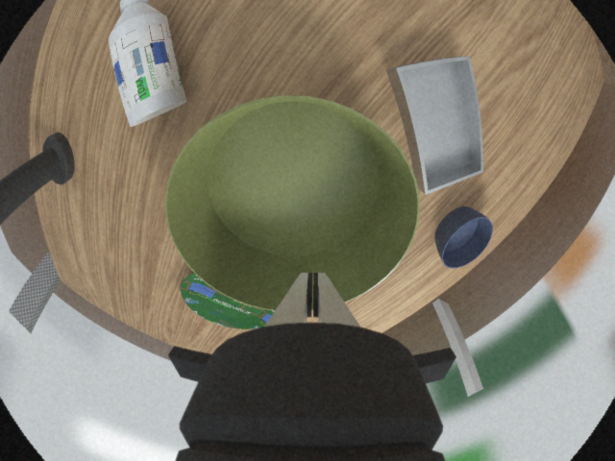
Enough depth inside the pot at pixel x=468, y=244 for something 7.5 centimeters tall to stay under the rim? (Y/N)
N

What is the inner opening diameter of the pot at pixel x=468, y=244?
9.9 centimeters

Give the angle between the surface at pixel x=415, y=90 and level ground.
0°

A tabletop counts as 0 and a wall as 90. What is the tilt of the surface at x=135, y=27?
32°

